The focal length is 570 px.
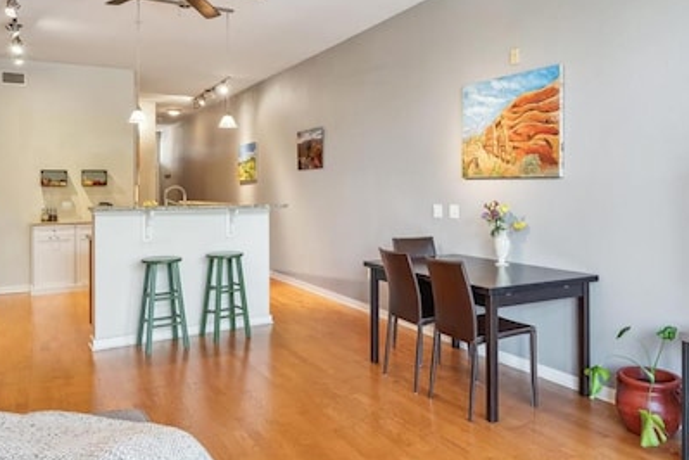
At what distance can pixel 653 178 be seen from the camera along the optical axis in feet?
10.4

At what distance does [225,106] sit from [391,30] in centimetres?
554

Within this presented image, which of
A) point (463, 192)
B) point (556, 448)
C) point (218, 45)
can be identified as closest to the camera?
point (556, 448)

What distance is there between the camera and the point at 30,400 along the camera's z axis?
370 centimetres

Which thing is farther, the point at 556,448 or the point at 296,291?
the point at 296,291

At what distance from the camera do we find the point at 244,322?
5247 mm

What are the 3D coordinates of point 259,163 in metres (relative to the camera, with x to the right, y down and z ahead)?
(-1.28, -1.03, 8.65)

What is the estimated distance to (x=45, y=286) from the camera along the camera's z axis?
24.1 feet

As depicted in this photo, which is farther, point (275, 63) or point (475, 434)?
point (275, 63)

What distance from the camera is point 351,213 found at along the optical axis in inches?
247

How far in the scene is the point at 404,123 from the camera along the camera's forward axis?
5.29 metres

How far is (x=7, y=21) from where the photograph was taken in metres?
5.51

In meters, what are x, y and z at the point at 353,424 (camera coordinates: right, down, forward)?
(0.05, 1.06, 3.25)

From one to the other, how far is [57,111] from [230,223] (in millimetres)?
3664

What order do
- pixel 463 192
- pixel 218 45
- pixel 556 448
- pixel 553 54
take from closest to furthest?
pixel 556 448, pixel 553 54, pixel 463 192, pixel 218 45

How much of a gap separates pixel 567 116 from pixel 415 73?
71.0 inches

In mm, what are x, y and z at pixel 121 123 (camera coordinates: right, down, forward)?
(-3065, -1484, 7872)

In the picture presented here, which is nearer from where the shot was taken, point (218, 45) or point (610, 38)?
point (610, 38)

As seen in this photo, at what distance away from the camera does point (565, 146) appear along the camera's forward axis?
3684 mm

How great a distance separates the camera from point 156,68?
304 inches

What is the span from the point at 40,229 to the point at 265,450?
219 inches

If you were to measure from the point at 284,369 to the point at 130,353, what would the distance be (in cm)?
136

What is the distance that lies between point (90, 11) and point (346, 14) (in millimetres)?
2358
